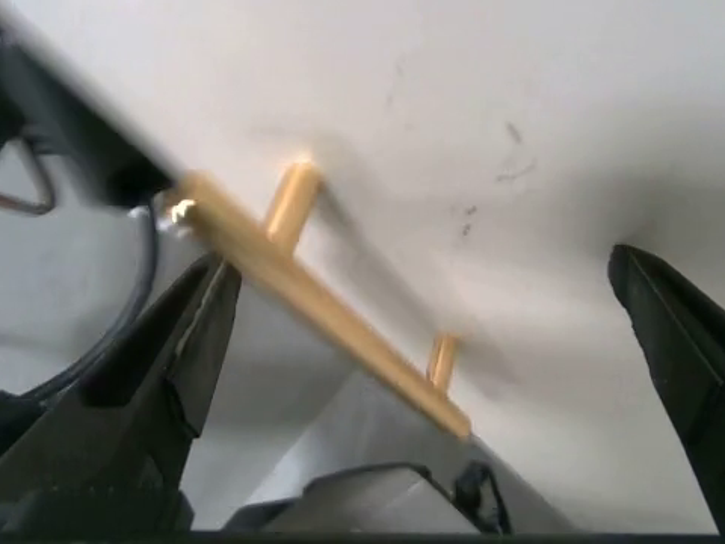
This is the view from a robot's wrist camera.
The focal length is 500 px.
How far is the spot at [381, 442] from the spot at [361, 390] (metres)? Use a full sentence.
The distance separating the spot at [381, 442] and the spot at [361, 390] is roughly 0.108 m.

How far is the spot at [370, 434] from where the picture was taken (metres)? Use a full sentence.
The depth at the spot at [370, 434] is 0.912 m.

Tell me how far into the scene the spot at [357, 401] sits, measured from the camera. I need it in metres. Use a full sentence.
The depth of the spot at [357, 401] is 0.959 m.

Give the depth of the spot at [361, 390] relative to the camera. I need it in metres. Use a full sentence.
From the viewpoint of this photo, the spot at [361, 390] is 0.958 m away.

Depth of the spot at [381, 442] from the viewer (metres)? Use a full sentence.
In this image, the depth of the spot at [381, 442] is roughly 0.893 m.

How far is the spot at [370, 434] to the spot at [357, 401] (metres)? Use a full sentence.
The distance of the spot at [370, 434] from the spot at [357, 401] is about 0.073 m.

